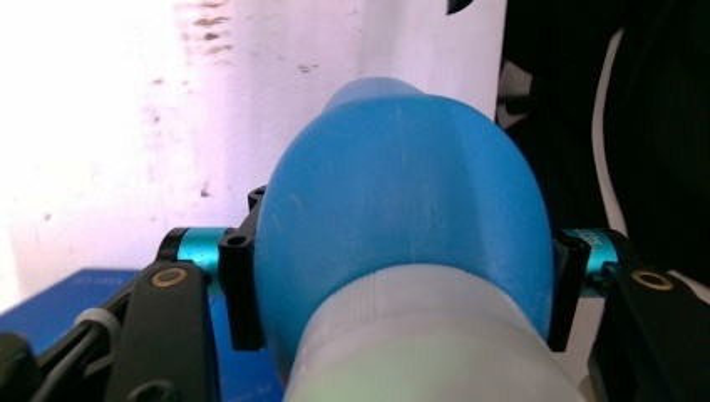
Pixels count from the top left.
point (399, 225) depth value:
7.1cm
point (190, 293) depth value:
6.9cm
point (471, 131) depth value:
7.8cm
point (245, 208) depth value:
33.6cm
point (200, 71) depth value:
30.5cm
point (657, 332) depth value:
6.0cm
